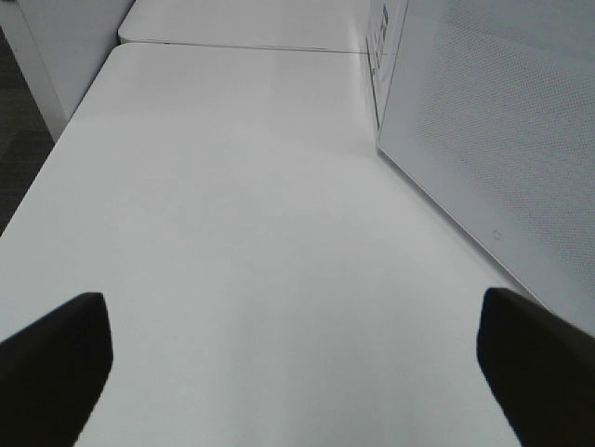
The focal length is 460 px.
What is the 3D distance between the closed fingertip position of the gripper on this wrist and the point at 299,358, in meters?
0.266

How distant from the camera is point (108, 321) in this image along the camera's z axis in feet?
0.395

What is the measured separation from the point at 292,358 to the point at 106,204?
25.8cm

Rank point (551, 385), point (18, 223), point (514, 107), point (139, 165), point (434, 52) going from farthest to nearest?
point (139, 165)
point (18, 223)
point (434, 52)
point (514, 107)
point (551, 385)

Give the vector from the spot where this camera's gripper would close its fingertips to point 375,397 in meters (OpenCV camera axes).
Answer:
(0.060, 0.115, 0.229)

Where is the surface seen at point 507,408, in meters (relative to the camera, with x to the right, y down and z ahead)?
(0.050, 0.048, 0.109)

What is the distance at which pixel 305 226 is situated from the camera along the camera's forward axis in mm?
465

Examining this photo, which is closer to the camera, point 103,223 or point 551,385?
point 551,385

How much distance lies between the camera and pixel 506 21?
1.115ft

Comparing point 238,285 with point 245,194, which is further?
point 245,194

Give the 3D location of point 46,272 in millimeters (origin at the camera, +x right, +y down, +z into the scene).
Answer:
(-228, 63, 423)

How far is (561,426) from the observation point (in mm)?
90

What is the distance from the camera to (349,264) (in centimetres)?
43.5

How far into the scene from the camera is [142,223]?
46.6 centimetres

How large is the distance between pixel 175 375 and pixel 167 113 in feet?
1.153

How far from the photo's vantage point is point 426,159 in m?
0.471

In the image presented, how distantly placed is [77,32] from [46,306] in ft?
1.248

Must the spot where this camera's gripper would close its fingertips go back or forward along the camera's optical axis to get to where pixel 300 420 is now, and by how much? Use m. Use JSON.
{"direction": "forward", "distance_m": 0.217}

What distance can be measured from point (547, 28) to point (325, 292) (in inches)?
10.40

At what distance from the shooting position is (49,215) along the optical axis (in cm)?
47.2

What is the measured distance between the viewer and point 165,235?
455mm

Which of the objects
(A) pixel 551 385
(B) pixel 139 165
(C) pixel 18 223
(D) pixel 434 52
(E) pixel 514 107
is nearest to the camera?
(A) pixel 551 385

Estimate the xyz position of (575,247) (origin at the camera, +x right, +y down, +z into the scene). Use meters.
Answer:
(0.211, 0.033, 0.349)

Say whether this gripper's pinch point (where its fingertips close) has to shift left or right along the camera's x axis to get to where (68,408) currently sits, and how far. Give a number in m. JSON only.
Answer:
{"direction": "left", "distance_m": 0.049}

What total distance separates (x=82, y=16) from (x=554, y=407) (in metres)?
0.685

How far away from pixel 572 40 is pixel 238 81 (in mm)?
438
